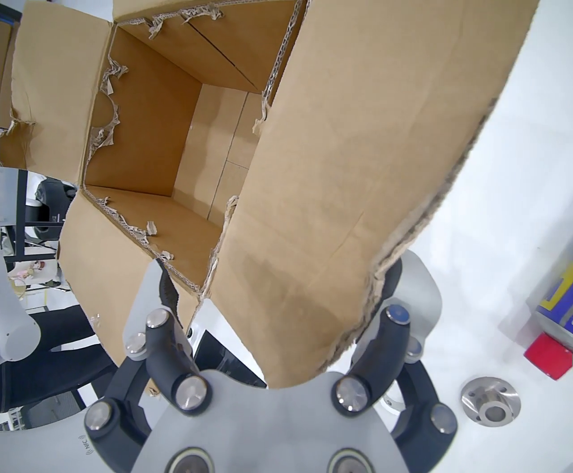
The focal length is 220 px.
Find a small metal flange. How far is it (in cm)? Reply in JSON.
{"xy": [491, 402], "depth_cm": 19.6}
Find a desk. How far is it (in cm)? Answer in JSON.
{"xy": [493, 179], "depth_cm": 20.8}
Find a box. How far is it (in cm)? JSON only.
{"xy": [147, 112], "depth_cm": 33.6}
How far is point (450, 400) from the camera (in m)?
0.229
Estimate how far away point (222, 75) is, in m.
0.311
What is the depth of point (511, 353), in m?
0.202
